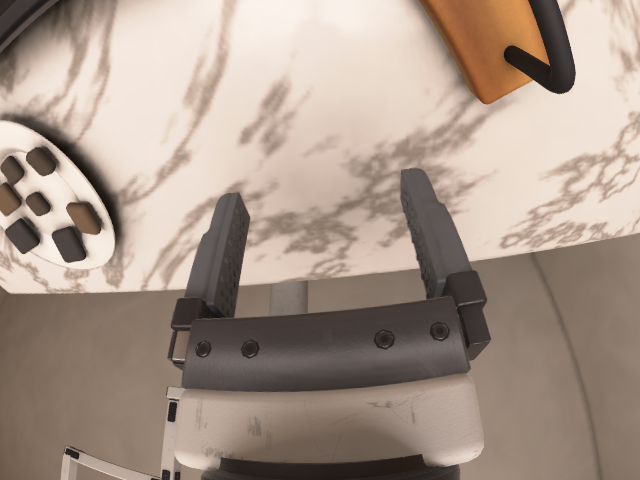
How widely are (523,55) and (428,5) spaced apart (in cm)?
4.8

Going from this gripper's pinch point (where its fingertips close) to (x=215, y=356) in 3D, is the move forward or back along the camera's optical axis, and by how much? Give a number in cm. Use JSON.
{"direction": "back", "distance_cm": 6.2}

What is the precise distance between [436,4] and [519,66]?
0.046 meters

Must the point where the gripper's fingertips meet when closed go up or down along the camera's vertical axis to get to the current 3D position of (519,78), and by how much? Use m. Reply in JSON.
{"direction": "up", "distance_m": 0.063}

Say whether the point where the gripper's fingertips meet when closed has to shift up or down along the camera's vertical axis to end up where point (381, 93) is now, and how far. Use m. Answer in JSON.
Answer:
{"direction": "up", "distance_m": 0.061}

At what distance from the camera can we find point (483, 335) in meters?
0.070

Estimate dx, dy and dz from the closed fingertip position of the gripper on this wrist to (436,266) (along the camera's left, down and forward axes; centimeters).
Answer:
(-3.5, 2.8, -4.2)

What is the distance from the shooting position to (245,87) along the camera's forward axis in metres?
0.146

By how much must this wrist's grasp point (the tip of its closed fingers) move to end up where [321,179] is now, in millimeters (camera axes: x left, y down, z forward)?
(-1, -20, 68)

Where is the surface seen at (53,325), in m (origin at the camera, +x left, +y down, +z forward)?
(2.404, 0.771, 1.892)

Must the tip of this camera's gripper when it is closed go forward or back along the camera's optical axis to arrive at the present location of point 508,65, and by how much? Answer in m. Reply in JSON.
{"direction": "back", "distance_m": 0.017}

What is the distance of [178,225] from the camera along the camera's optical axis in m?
0.226

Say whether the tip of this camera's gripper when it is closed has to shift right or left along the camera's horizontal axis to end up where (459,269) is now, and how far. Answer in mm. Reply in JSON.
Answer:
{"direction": "right", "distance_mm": 41}

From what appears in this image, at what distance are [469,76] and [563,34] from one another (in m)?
0.066

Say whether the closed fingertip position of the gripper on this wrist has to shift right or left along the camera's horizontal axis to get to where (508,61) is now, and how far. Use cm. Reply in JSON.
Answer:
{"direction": "right", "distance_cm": 9.0}

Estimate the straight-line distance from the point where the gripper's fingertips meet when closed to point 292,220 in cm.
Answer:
9.9

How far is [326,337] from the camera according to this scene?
6.7cm

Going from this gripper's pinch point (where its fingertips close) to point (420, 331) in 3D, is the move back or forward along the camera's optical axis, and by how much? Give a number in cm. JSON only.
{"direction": "back", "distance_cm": 6.5}

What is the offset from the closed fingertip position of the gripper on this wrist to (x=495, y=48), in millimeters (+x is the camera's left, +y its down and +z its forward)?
(-83, -71, -23)

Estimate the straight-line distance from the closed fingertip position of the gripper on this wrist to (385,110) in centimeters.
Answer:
7.1
